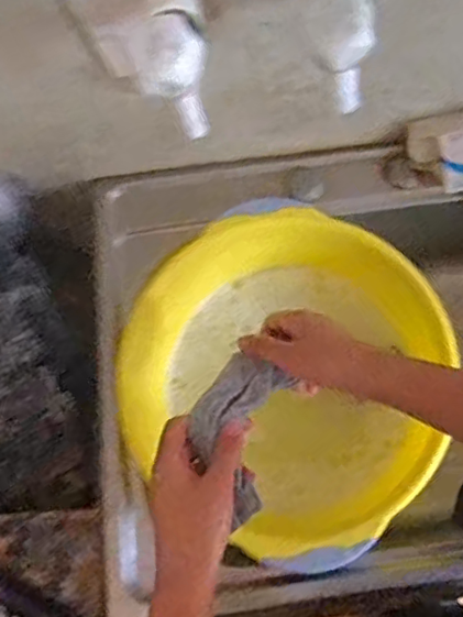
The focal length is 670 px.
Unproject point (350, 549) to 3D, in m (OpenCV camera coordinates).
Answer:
(0.100, 0.201, 0.563)

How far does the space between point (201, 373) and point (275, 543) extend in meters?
0.199

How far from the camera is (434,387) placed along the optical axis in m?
0.478

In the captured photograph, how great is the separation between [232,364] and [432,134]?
302mm

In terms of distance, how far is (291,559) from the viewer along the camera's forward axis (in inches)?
22.44

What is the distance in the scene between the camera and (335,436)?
25.80 inches

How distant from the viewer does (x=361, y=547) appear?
0.563 m

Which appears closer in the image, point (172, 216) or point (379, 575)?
point (379, 575)

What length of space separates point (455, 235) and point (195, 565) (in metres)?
0.512

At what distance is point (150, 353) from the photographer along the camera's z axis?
64.8 cm

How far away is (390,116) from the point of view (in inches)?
24.97

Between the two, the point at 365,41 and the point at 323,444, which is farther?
the point at 323,444

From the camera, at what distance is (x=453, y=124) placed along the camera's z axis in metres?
0.619

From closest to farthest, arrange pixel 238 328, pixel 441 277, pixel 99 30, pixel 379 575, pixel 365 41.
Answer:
pixel 365 41 < pixel 99 30 < pixel 379 575 < pixel 238 328 < pixel 441 277

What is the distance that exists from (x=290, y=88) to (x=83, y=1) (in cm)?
19.5

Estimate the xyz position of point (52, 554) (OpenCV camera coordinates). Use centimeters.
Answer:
(-16.0, 22.1, 62.7)

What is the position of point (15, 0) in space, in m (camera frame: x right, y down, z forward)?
(-0.150, -0.216, 0.470)

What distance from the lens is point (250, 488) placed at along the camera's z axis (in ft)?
1.605

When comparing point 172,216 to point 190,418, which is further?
point 172,216

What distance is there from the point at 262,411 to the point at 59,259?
0.264 meters

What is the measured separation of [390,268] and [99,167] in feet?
1.001

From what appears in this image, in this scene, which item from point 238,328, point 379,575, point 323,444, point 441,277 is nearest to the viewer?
point 379,575

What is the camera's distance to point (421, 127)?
0.637 meters
